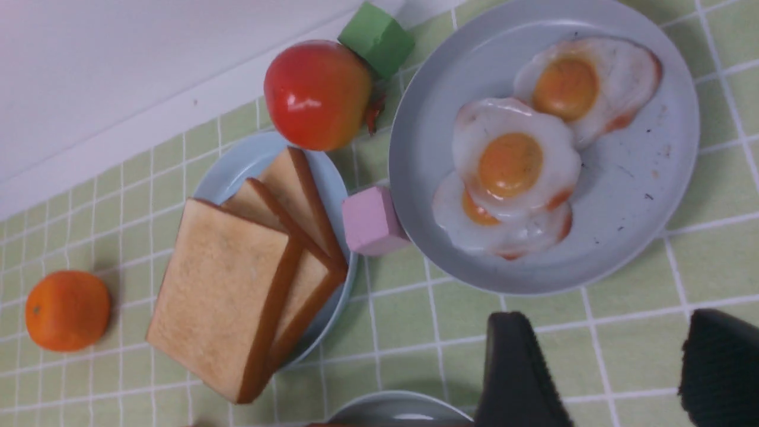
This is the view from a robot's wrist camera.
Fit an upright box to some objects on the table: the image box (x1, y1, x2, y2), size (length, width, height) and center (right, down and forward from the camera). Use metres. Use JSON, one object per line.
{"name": "pink cube", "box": [342, 186, 410, 256], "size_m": [0.039, 0.035, 0.036], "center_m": [0.002, 0.008, 0.365]}
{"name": "red apple", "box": [264, 40, 378, 151], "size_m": [0.071, 0.051, 0.077], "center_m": [-0.034, -0.078, 0.384]}
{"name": "green cube", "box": [338, 2, 414, 79], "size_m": [0.037, 0.036, 0.035], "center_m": [0.001, -0.124, 0.397]}

